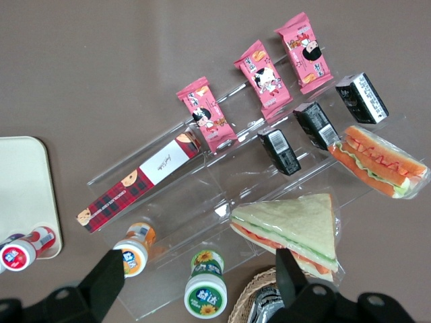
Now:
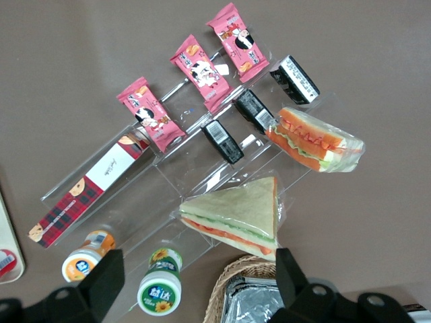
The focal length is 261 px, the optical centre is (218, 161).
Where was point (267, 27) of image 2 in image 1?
[332, 40]
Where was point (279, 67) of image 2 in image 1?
[351, 84]
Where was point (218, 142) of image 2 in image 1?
[278, 152]
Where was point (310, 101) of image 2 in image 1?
[377, 122]
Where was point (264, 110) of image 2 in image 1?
[328, 125]
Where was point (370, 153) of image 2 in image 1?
hidden
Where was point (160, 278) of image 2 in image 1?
[209, 281]
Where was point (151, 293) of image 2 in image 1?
[199, 295]
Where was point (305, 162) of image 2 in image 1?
[375, 185]
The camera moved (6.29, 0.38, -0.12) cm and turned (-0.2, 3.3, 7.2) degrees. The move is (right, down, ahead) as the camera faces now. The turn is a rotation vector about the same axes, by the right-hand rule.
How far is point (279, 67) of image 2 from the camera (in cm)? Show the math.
In image 1: (351, 84)
Lens distortion: small
Without the rotation = (351, 84) rotated by (0.2, -3.3, -7.2) degrees = (322, 70)
Shift in x = 322 - 279 = 43 px
Pixels from centre = 322 - 218 = 104 px
Depth = (focal length * move right - pixels from centre * move ahead) / shift = (261 * 6.29 - 104 * (-0.12)) / 43 = (1641.69 - (-12.48)) / 43 = 1654.17 / 43 = 38.5 cm
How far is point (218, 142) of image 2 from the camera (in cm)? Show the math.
In image 1: (278, 152)
Lens distortion: small
Without the rotation = (278, 152) rotated by (0.2, -3.3, -7.2) degrees = (261, 145)
Shift in x = 261 - 218 = 43 px
Pixels from centre = 261 - 218 = 43 px
Depth = (focal length * move right - pixels from centre * move ahead) / shift = (261 * 6.29 - 43 * (-0.12)) / 43 = (1641.69 - (-5.16)) / 43 = 1646.85 / 43 = 38.3 cm
